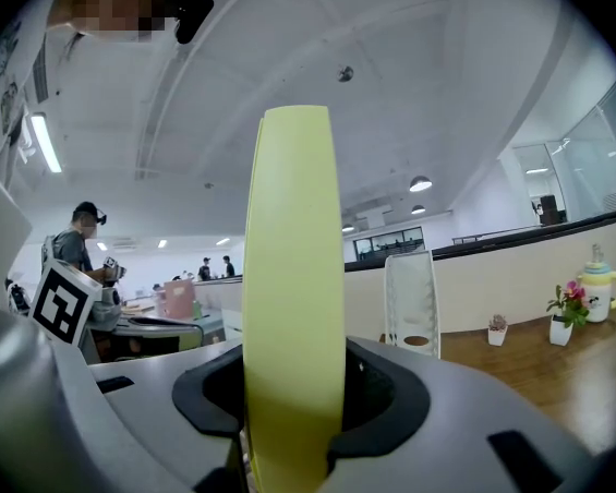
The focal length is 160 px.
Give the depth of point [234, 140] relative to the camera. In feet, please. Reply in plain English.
Its depth is about 8.7 feet.

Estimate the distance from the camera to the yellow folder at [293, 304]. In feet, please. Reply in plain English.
It's roughly 0.2 feet from the lens.

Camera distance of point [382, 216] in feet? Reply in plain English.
I'd say 19.7 feet.

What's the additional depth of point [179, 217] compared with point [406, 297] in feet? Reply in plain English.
My estimate is 9.3 feet.

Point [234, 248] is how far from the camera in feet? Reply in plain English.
I'd say 17.3 feet.

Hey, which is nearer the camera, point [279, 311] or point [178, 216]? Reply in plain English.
The nearer one is point [279, 311].

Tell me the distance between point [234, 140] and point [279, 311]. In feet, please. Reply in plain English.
Approximately 11.6 feet.

